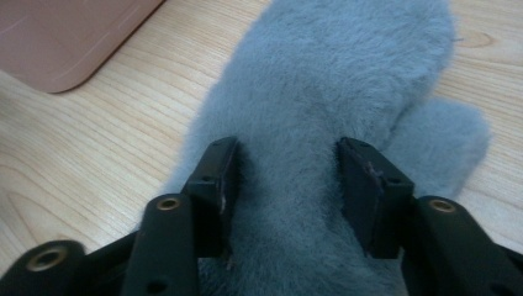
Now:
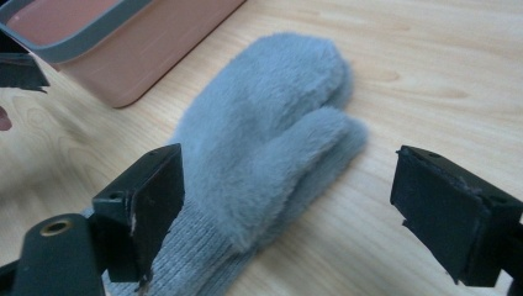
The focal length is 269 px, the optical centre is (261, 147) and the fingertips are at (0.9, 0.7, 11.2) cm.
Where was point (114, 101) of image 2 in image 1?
[49, 83]
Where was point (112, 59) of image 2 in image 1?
[33, 11]
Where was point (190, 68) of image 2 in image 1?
[167, 29]
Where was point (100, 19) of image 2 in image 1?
out of view
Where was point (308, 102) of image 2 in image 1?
[415, 97]
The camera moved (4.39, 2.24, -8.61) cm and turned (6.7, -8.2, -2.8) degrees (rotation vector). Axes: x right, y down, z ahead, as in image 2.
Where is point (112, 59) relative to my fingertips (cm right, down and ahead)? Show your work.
In image 1: (33, 11)
Lens distortion: small
With the camera's turn undone = (33, 11) rotated by (-6.7, 8.2, 2.8) degrees = (106, 51)
Parallax in y = 51 − 59 = -8 px, too small to triangulate
Depth by eye ≈ 25.4 cm
Right of the camera = (x − centre x) × depth / focal length = (112 − 261) × 25.4 / 269 = -14.1 cm
Down from the camera = (y − centre y) × depth / focal length = (59 − 147) × 25.4 / 269 = -8.3 cm
From the fingertips = (right, down, depth) − fingertips = (-14.1, -8.3, 25.4) − (0.9, 0.7, 11.2) = (-15.0, -9.0, 14.2) cm
Would closing now pinch that exact spot? no
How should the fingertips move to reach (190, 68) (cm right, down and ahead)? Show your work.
In image 1: (167, 29)
Lens distortion: small
With the camera's turn undone = (167, 29) rotated by (-6.7, 8.2, 2.8) degrees = (216, 65)
Parallax in x = 216 − 190 = 26 px
Pixels from centre = 216 − 261 = -45 px
Depth = (focal length × move right − pixels from centre × move ahead) / parallax = (269 × 4.39 − (-45) × (-8.61)) / 26 = (1180.91 − 387.45) / 26 = 793.46 / 26 = 30.5 cm
Right of the camera = (x − centre x) × depth / focal length = (190 − 261) × 30.5 / 269 = -8.1 cm
Down from the camera = (y − centre y) × depth / focal length = (68 − 147) × 30.5 / 269 = -9.0 cm
From the fingertips = (right, down, depth) − fingertips = (-8.1, -9.0, 30.5) − (0.9, 0.7, 11.2) = (-9.0, -9.7, 19.3) cm
Would closing now pinch that exact spot? no
